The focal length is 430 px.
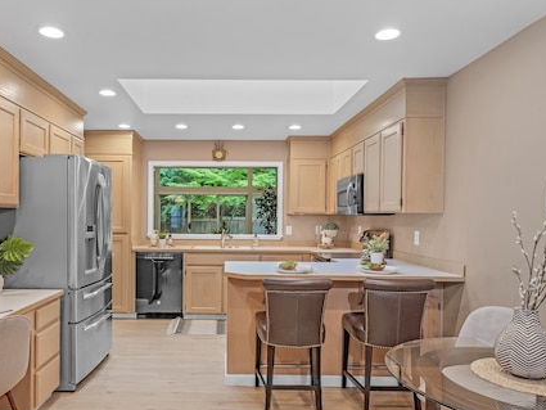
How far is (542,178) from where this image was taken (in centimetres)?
262

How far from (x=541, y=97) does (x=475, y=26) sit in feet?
1.80

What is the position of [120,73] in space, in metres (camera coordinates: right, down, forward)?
(-1.18, -1.01, 3.24)

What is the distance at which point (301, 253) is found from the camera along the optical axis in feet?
18.4

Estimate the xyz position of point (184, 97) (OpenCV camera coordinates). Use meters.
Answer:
(-0.95, -1.14, 4.54)

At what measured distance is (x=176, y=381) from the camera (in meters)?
3.39

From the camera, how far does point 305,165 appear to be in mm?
5950

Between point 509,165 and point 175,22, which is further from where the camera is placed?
point 509,165

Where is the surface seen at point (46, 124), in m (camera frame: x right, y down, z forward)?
(-1.93, -0.69, 3.49)

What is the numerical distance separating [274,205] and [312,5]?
4.17 meters

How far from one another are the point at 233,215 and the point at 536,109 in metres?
4.33

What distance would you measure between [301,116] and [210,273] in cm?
228

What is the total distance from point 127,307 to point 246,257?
166 cm

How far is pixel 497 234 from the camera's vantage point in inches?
118

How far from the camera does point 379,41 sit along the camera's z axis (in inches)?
112

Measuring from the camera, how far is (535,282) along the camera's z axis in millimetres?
1717

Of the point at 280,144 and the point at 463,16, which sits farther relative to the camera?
the point at 280,144

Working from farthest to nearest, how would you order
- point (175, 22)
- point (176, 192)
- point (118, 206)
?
point (176, 192)
point (118, 206)
point (175, 22)

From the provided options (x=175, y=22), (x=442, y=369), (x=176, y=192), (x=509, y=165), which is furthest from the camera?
(x=176, y=192)

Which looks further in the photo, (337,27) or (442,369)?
(337,27)

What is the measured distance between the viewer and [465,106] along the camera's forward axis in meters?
3.43

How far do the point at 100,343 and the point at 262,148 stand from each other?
3689mm

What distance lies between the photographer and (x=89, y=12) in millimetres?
2286
